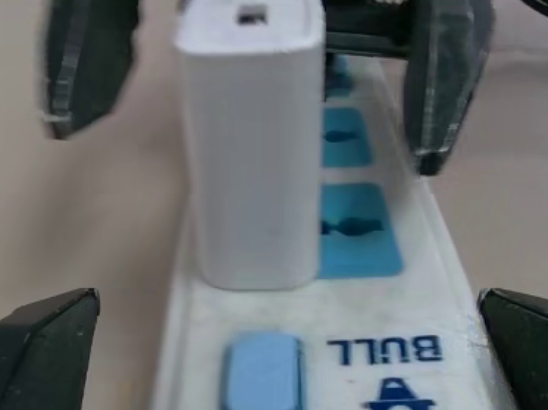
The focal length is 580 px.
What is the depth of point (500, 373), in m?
0.094
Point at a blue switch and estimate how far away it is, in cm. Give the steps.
Position in the image: (263, 396)
Edge pixels: (222, 385), (301, 385)
Span in pixels = 301 - 222 = 79 px
Physical span: about 1.3 cm
Distance from the camera = focal length * physical span / span in pixels = 580 * 1.3 / 79 = 9.5 cm
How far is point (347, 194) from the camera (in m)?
0.132
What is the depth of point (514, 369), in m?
0.093
